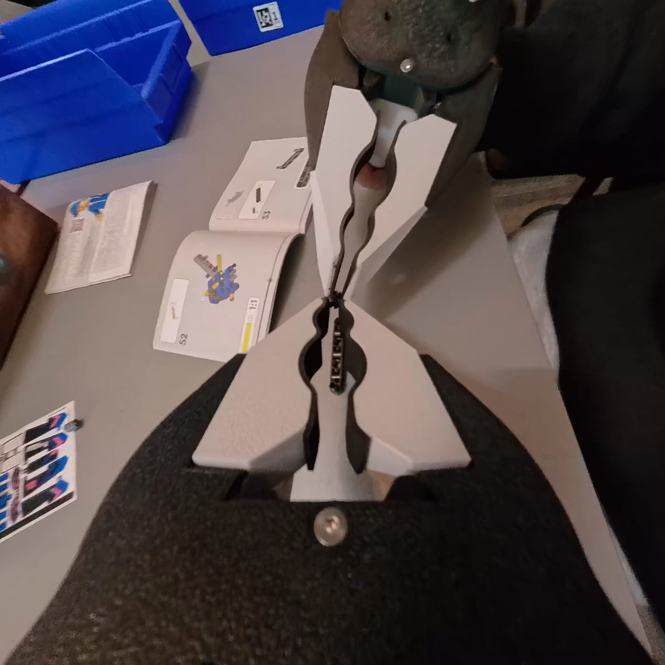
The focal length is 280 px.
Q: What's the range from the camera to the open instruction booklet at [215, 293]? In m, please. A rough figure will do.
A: Approximately 0.23 m.
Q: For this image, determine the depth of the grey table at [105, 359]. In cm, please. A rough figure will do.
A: Approximately 25 cm.
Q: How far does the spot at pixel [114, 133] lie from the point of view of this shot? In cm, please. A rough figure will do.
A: Approximately 36 cm.
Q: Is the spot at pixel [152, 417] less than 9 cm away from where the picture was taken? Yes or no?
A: No.
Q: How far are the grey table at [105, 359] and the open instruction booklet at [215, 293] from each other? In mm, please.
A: Approximately 116 mm.
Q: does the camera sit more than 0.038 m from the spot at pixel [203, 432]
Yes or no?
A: Yes.
